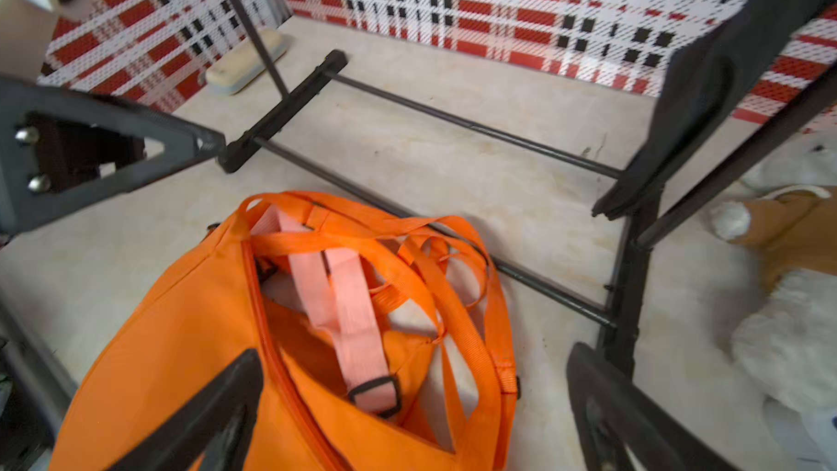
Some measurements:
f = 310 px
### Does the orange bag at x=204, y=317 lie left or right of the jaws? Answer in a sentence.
In the photo, the orange bag is found to the left of the gripper.

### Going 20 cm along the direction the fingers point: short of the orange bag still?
Nope

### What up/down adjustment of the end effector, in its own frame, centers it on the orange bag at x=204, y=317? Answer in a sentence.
The up/down move of the end effector in its own frame that lines it up with the orange bag at x=204, y=317 is 12.8 cm down.

